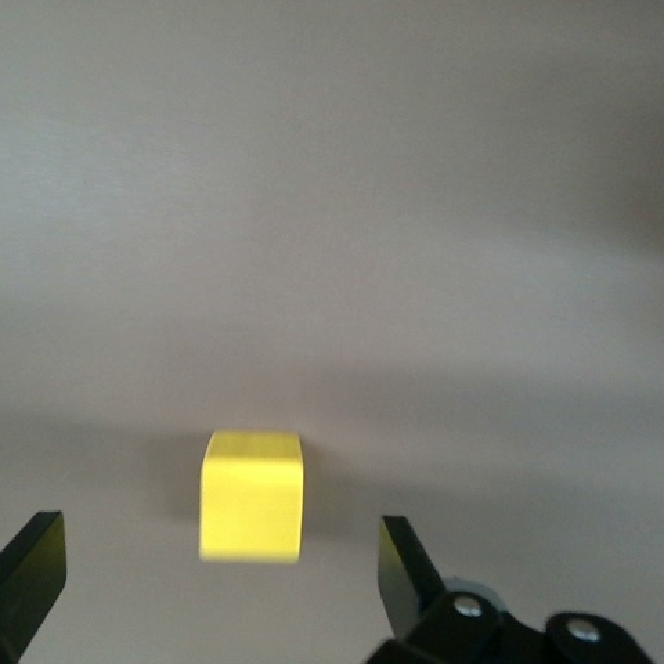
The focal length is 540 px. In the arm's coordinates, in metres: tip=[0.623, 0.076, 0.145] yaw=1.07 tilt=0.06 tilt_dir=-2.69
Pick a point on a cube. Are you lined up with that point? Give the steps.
Cube: at (253, 495)
Spot straight below the gripper: (253, 420)
Gap right in the image ≈ 0.002 m
Gap up in the image ≈ -0.025 m
Image right, in the arm's axes = (cos(yaw), sin(yaw)) = (cos(1.07), sin(1.07)) = (0.480, 0.877)
Image up, in the arm's axes = (-sin(yaw), cos(yaw)) = (-0.877, 0.480)
Move = gap right × image right + gap up × image up = 0.002 × (0.480, 0.877) + (-0.025) × (-0.877, 0.480) = (0.023, -0.010) m
Target = tip + move = (0.623, 0.076) + (0.023, -0.010) = (0.646, 0.066) m
Distance to move = √(0.023² + (-0.010)²) = 0.025 m
Lined up (within 0.02 m)? 0.025 ≥ 0.02, so no
